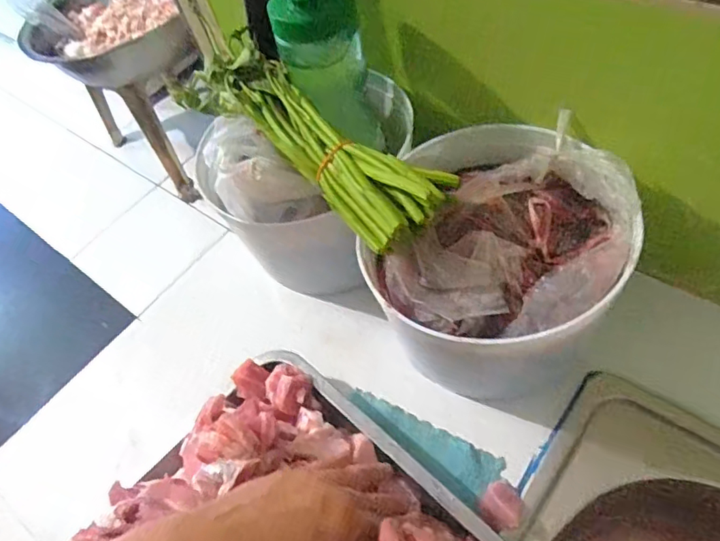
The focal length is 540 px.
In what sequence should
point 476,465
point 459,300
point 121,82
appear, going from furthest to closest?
point 121,82 > point 476,465 > point 459,300

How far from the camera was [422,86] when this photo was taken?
52.0 cm

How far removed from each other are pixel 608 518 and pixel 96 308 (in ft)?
6.193

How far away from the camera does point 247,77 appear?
0.483 m

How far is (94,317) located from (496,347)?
1901 millimetres

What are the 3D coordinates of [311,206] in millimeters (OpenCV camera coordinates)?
(-44, -57, 489)

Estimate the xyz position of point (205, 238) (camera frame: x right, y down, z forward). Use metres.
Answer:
(-0.585, -0.122, 2.049)

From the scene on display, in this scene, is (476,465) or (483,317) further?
(476,465)

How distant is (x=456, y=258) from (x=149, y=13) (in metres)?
1.598

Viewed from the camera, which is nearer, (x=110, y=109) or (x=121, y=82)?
(x=121, y=82)

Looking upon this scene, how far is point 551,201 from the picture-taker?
1.445 feet

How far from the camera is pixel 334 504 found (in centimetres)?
30.3

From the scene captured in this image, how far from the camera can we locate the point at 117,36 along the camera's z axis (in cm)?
162.9

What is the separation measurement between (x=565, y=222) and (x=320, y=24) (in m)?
0.258

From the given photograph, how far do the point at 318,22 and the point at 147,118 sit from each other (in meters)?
1.402

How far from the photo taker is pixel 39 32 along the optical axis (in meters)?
1.644

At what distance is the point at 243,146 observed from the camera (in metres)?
0.463

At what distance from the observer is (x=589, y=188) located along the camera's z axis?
42.5 centimetres

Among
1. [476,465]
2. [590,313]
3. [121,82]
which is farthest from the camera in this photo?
[121,82]

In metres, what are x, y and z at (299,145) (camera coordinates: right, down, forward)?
(-0.050, -0.103, 0.449)

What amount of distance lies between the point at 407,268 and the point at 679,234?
257 mm

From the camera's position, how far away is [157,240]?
6.592ft

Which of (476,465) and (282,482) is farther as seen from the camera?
(476,465)
